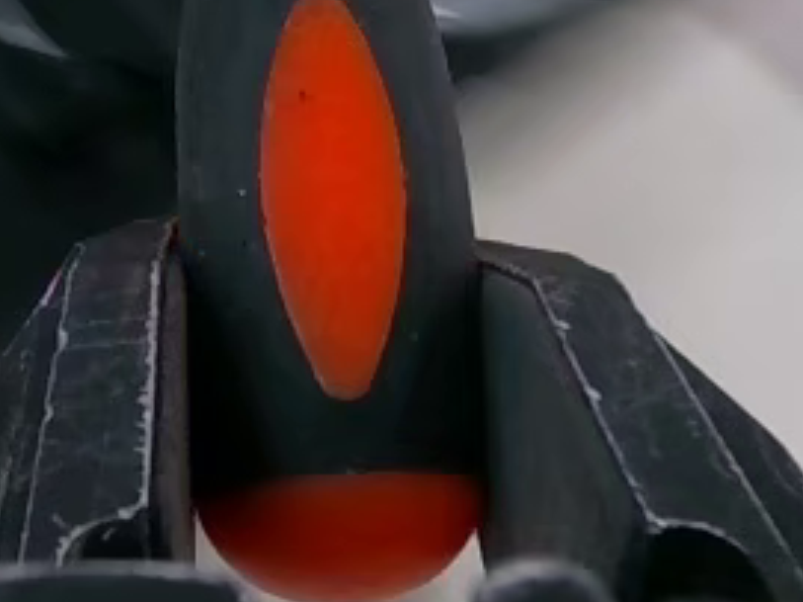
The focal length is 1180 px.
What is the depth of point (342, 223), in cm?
9.2
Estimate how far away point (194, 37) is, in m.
0.101
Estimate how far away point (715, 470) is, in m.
0.068
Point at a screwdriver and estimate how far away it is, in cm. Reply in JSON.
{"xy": [327, 229], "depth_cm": 9.2}
